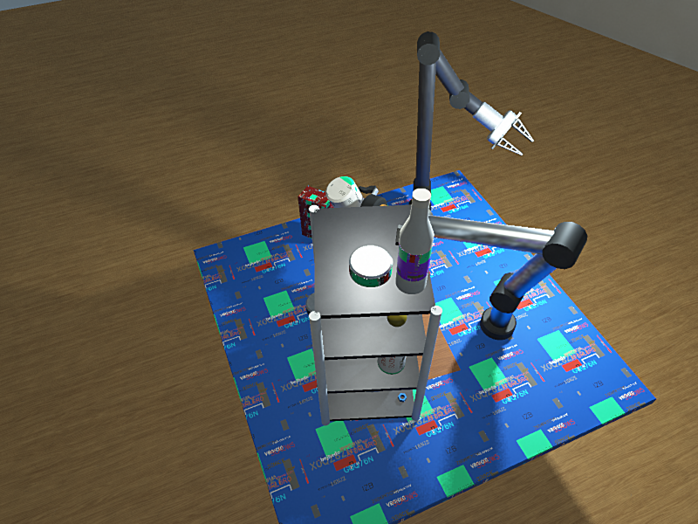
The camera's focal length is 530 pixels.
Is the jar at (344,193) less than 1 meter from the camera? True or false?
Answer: false
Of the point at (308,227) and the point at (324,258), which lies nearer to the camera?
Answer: the point at (324,258)
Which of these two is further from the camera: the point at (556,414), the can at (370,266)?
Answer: the point at (556,414)
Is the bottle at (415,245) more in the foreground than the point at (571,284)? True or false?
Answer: true
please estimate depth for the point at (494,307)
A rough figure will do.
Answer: 1.5 meters
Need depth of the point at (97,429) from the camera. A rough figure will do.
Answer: 2.1 meters
